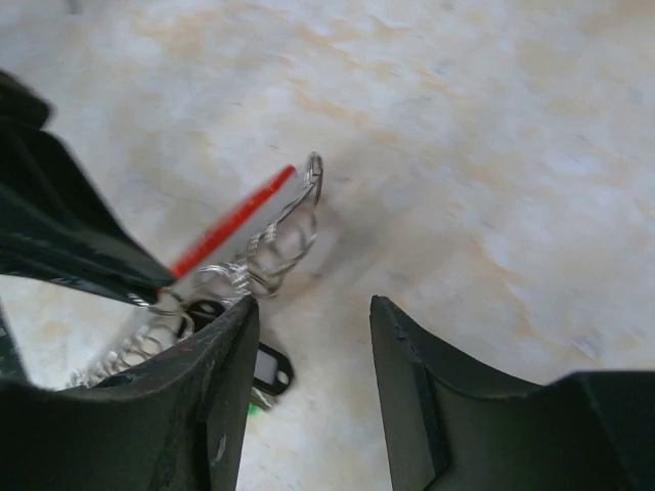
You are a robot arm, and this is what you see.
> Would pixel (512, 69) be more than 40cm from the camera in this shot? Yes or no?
No
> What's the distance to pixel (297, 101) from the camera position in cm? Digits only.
23.4
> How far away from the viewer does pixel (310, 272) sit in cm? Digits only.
21.2
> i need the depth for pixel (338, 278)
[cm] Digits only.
20.7
